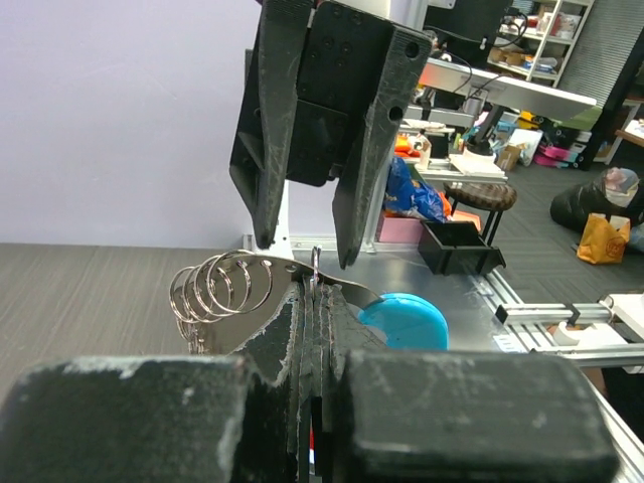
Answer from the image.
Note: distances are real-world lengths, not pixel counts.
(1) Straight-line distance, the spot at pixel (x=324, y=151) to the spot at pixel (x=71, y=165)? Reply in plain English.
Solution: Somewhere around 28.7 inches.
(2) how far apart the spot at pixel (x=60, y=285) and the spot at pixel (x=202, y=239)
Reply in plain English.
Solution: approx 11.2 inches
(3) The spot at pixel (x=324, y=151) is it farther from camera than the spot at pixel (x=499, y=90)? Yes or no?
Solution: No
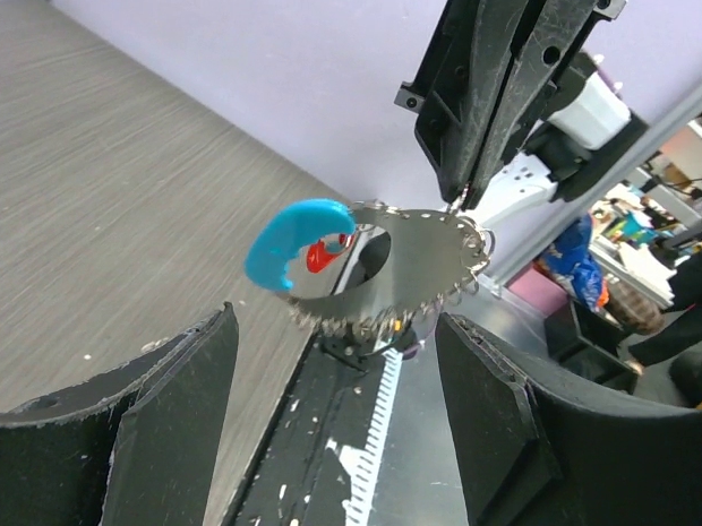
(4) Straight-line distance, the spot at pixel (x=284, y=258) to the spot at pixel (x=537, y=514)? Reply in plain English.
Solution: Somewhere around 6.4 inches.
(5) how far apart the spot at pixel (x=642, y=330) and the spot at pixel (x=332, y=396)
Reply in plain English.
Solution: approx 57.7 inches
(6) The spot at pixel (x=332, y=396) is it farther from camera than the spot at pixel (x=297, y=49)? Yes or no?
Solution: No
